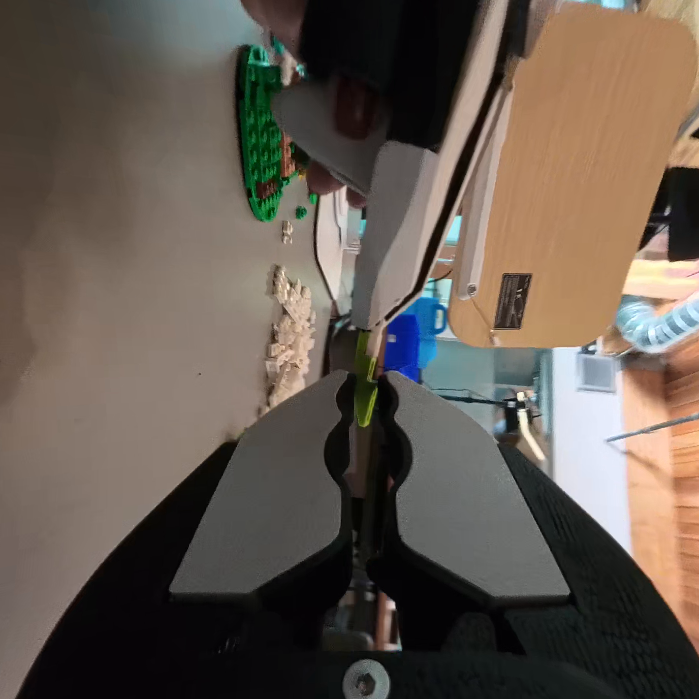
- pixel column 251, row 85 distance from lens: 21.1 centimeters.
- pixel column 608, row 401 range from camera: 381.5 centimeters.
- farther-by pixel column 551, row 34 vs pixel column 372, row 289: 29.4 centimeters.
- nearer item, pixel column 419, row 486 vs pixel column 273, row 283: Pixel column 419, row 486.
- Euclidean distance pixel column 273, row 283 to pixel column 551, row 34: 37.4 centimeters.
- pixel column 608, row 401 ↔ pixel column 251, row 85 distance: 447.5 centimeters.
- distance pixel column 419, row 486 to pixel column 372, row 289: 6.5 centimeters.
